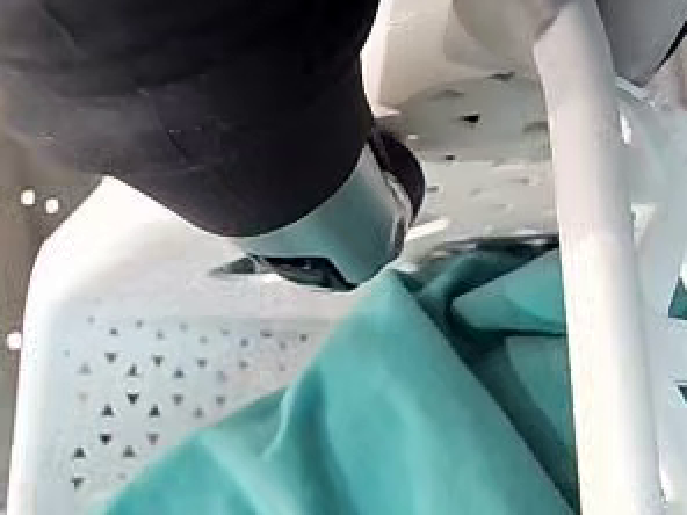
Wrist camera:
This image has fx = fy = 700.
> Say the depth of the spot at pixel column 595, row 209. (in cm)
Looks like 7.8 centimeters.
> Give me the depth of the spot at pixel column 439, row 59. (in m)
The depth is 0.106 meters.
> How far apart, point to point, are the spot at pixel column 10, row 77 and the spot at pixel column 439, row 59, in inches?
About 2.5 inches apart.
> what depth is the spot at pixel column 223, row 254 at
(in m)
The spot at pixel column 223, row 254 sits about 0.206 meters away.
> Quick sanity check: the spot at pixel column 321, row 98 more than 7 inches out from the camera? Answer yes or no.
No.
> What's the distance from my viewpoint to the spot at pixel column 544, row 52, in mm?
86 millimeters from the camera.
